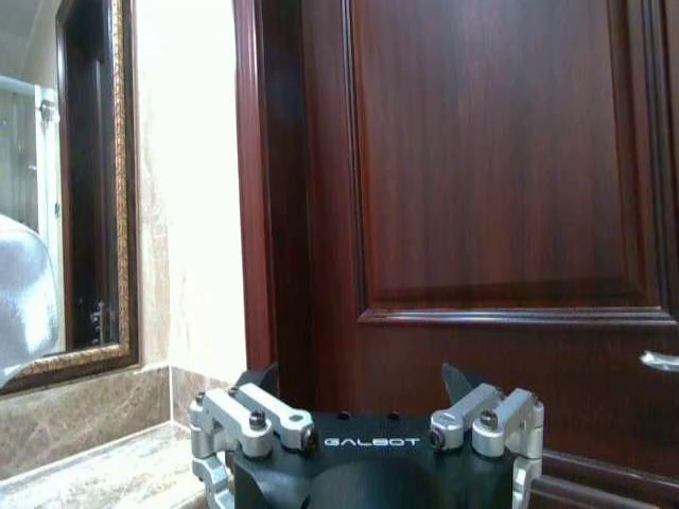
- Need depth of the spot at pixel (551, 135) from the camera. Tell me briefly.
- Somewhere near 440 mm.
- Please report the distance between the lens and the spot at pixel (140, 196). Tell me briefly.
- Somewhere near 902 mm.
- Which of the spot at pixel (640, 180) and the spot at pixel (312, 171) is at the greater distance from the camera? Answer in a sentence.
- The spot at pixel (312, 171) is more distant.
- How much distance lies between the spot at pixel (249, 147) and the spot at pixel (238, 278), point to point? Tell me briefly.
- Roughly 209 mm.
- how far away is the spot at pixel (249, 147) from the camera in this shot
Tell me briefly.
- Roughly 668 mm from the viewpoint.
